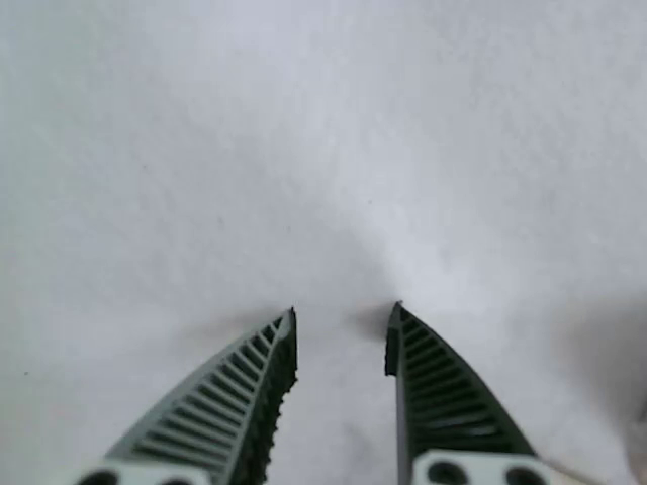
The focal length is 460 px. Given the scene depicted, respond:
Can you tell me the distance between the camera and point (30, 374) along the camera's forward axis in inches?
5.25

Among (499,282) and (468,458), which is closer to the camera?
(468,458)

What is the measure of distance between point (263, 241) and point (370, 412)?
0.188ft

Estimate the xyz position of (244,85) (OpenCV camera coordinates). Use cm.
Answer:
(-2.0, -4.0, 11.6)

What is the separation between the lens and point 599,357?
125 mm

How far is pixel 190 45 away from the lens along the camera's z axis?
115 mm

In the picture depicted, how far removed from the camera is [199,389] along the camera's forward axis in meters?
0.090

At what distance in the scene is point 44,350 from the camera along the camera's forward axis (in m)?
0.132

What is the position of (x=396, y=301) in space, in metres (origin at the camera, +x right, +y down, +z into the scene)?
(0.020, 0.016, 0.124)

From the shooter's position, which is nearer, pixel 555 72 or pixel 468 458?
pixel 468 458

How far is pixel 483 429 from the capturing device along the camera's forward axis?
0.075 m

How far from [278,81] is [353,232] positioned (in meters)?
0.043

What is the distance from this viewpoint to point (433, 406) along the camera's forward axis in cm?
8.1

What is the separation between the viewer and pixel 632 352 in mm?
125

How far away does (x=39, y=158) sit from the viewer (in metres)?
0.122

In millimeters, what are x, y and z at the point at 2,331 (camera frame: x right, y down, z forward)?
(-92, 25, 131)

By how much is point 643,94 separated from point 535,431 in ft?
0.308

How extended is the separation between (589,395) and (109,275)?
137 millimetres

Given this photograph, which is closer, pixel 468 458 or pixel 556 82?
pixel 468 458

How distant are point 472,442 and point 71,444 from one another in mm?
122

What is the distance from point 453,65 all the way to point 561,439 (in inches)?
4.21
